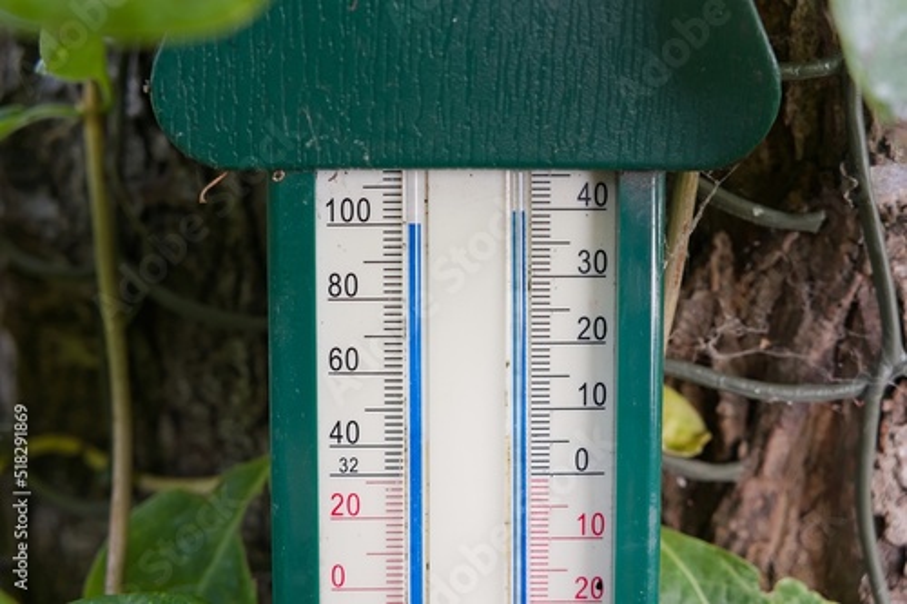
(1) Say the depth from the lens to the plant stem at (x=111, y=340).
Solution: 0.351 metres
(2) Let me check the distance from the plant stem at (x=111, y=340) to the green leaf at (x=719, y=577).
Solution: 0.131 metres
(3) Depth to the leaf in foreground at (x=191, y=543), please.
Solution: 0.326 metres
